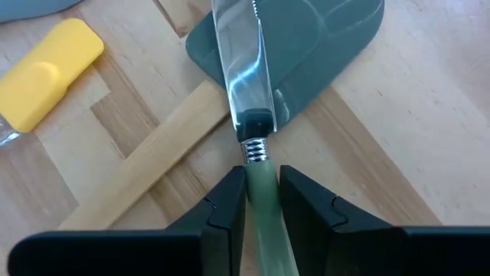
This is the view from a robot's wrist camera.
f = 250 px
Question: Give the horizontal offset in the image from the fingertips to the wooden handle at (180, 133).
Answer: left by 3.8 centimetres

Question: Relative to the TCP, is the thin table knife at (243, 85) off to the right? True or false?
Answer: false

